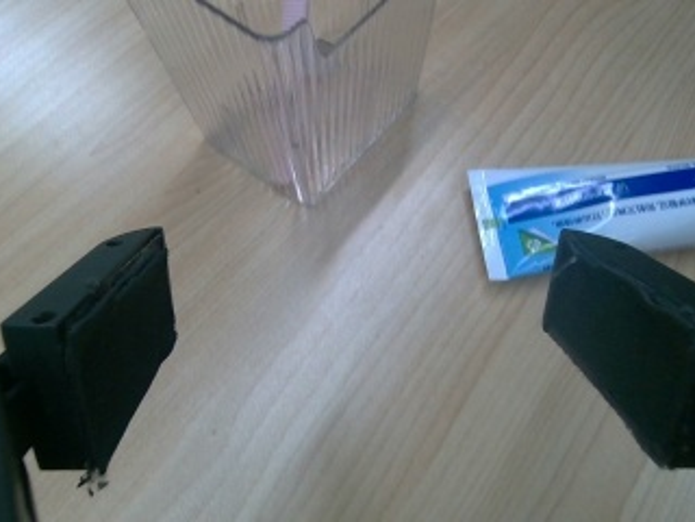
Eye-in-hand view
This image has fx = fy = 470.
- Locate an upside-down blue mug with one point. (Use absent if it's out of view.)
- absent
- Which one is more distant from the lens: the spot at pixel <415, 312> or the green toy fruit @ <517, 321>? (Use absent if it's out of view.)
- absent
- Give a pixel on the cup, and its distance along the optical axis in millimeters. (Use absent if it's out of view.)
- <289, 88>, 160 mm
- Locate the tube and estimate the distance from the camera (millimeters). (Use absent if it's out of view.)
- <630, 205>, 203 mm
